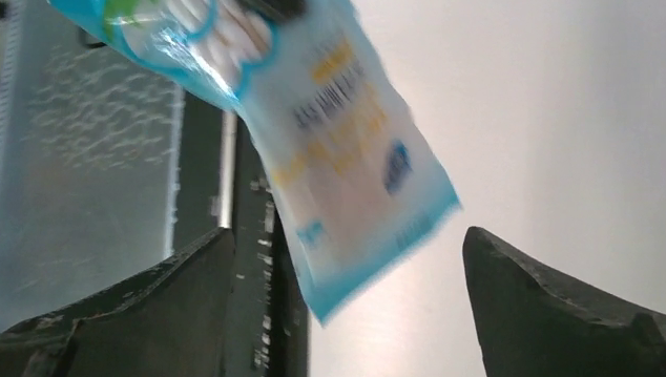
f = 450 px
Which object lies further away from the lens, the spot at pixel column 169, row 60 or the spot at pixel column 552, row 57?
the spot at pixel column 552, row 57

What's the camera depth reading for the spot at pixel column 279, row 33?
6.0 in

Measure how far the spot at pixel column 169, row 60 and the spot at pixel column 256, row 325 are from each other.
11.6 in

Can you measure the spot at pixel column 279, row 33 to the spot at pixel column 552, row 57?
9.3 in

